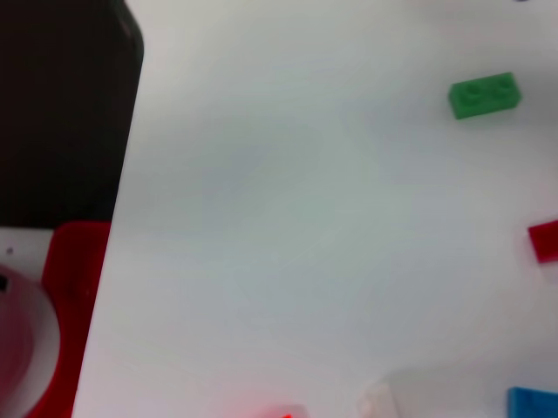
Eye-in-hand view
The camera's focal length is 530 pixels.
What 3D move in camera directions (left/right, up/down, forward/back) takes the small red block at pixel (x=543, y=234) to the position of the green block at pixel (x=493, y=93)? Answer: left by 0.013 m, then up by 0.069 m, then forward by 0.025 m
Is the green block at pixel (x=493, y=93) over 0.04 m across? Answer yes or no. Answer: no
